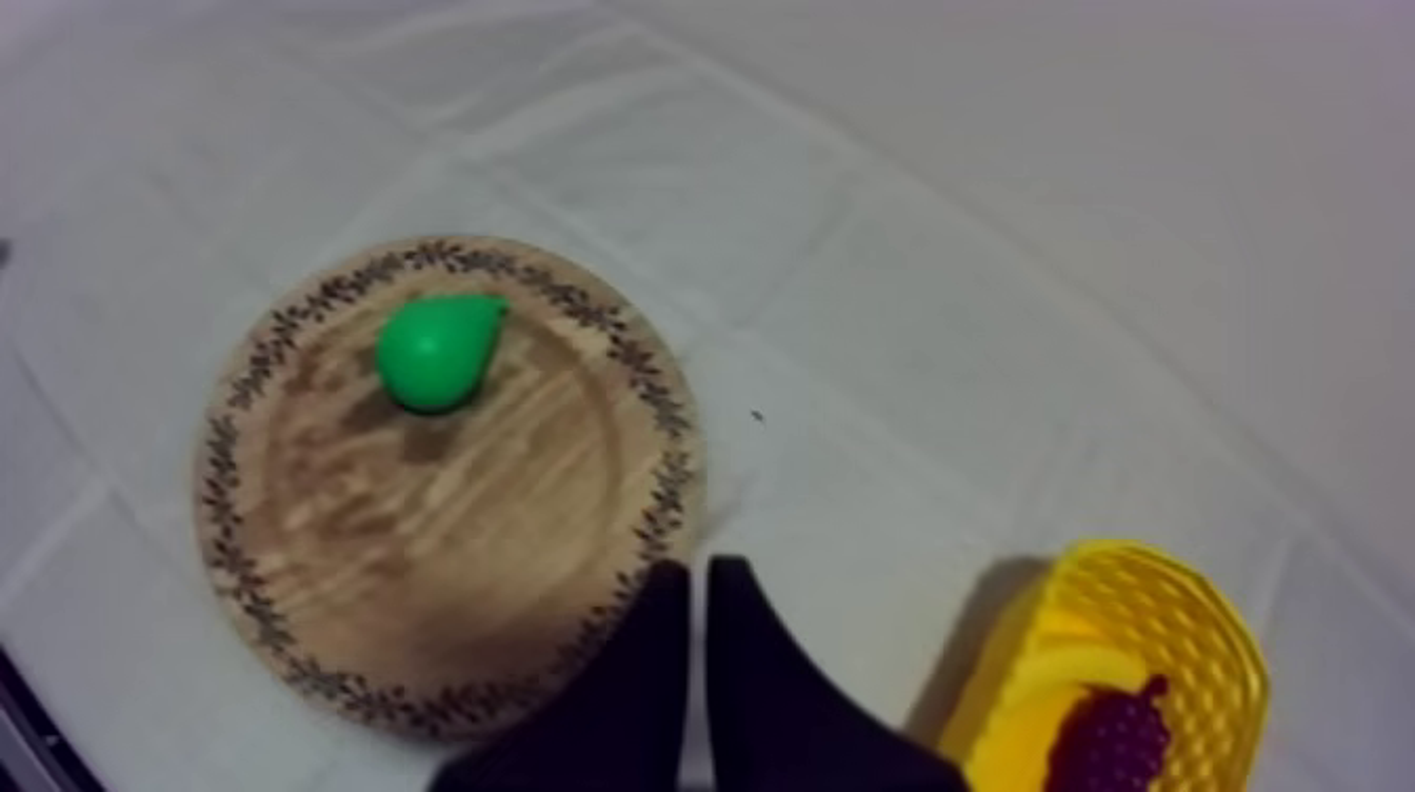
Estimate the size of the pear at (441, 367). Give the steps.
Physical span ≈ 6.3 cm
Opposite edges: (441, 298), (441, 411)
Span in the image = 411 − 298 = 113 px
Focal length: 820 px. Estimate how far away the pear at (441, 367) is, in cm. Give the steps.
Distance from the camera = focal length × physical span ÷ span in the image = 820 × 6.3 ÷ 113 = 45.7 cm
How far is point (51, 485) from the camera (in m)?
0.392
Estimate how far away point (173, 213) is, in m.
0.488
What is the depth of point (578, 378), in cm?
48.6
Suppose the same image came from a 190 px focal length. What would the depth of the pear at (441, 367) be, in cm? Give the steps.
Distance from the camera = focal length × physical span ÷ span in the image = 190 × 6.3 ÷ 113 = 10.6 cm
